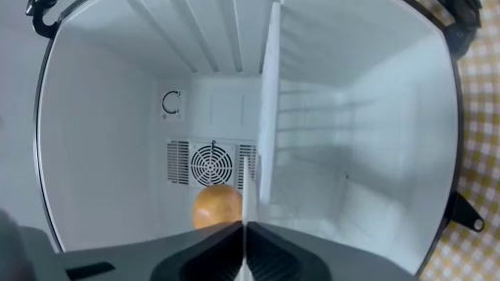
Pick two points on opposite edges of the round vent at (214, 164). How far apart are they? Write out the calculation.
True size ~ 8.2 cm
Opposite edges: (191, 164), (232, 164)
Size in pixels = 232 - 191 = 41 px
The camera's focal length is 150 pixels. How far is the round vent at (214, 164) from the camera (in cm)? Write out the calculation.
Distance = focal length * true size / size in pixels = 150 * 8.2 / 41 = 30.0 cm
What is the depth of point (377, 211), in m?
0.156
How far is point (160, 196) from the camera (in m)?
0.281
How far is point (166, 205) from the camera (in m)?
0.286
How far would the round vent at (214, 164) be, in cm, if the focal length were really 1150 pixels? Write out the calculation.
Distance = focal length * true size / size in pixels = 1150 * 8.2 / 41 = 230.0 cm
